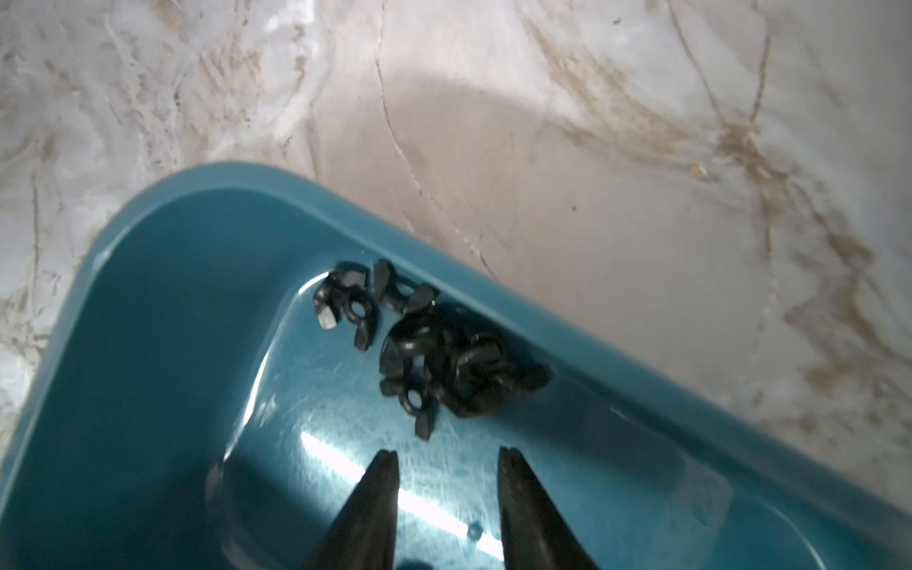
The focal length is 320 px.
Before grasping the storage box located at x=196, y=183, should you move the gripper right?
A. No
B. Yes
A. No

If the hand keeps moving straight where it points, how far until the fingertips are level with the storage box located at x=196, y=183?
0.6 in

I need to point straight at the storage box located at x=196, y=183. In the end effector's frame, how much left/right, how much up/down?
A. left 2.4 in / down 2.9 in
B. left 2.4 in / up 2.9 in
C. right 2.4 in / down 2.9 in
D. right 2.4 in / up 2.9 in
B. left 2.4 in / up 2.9 in

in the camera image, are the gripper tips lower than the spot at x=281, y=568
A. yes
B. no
B. no

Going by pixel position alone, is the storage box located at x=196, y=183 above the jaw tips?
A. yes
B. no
A. yes

